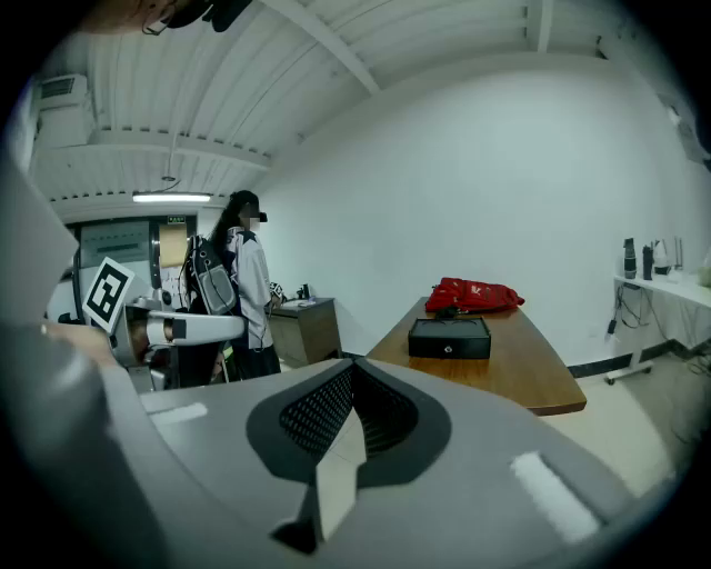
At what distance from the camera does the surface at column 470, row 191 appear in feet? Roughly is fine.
~3 feet
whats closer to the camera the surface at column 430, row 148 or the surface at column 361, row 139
The surface at column 430, row 148
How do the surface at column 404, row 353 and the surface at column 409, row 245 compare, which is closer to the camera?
The surface at column 404, row 353
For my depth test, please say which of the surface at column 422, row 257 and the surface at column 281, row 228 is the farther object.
The surface at column 281, row 228
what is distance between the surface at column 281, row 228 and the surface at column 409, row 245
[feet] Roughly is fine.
~6 feet
